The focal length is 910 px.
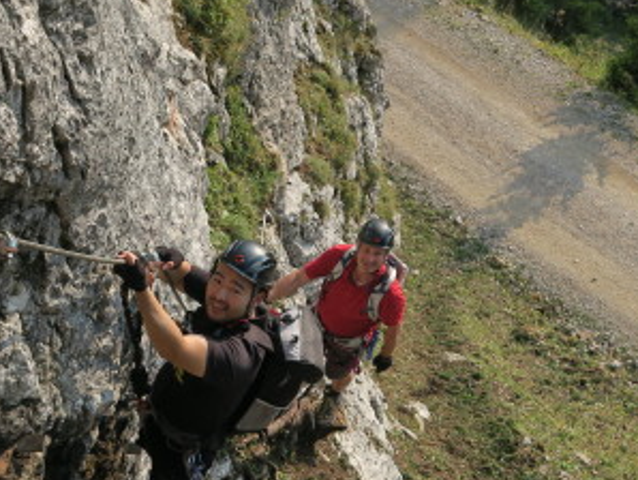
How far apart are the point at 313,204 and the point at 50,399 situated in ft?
24.9

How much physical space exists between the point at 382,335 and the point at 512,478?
5.81m

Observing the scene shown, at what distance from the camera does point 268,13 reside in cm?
1427

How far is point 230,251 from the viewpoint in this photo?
697 centimetres

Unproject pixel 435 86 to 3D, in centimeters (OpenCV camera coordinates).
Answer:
(327, -426, 2613)

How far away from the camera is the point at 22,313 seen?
22.6ft

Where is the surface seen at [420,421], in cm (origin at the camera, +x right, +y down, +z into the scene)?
(183, 327, 1628)

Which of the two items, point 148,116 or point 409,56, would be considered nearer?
point 148,116

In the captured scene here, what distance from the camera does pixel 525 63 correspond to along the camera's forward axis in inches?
1109

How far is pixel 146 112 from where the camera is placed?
28.5 feet

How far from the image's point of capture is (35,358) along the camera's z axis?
6.98m

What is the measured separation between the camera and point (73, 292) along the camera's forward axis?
7377 millimetres

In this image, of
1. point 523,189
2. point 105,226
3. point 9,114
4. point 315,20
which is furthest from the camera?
point 523,189

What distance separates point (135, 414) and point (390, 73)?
19396 millimetres

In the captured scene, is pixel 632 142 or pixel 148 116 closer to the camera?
pixel 148 116

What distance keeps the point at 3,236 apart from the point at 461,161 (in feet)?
61.6

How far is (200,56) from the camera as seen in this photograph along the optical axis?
11.2m

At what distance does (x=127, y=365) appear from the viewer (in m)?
8.00

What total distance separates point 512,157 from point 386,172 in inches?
146

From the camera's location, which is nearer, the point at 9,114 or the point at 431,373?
the point at 9,114

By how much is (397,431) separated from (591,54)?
22.1 meters

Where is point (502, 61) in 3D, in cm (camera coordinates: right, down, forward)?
(546, -530, 2795)

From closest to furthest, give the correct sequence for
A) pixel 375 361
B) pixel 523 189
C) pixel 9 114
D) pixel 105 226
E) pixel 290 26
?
pixel 9 114 < pixel 105 226 < pixel 375 361 < pixel 290 26 < pixel 523 189
